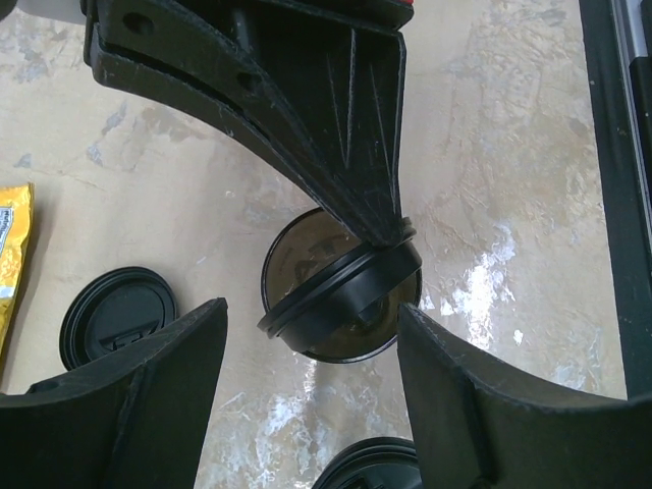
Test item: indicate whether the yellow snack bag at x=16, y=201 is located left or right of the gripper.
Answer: left
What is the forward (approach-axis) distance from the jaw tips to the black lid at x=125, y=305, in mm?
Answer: ~98 mm
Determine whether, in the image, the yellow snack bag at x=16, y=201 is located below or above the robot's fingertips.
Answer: above
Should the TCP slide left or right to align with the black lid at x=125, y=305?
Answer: left
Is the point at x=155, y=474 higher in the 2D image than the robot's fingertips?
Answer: no
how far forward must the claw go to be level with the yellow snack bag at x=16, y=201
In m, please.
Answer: ~0.174 m
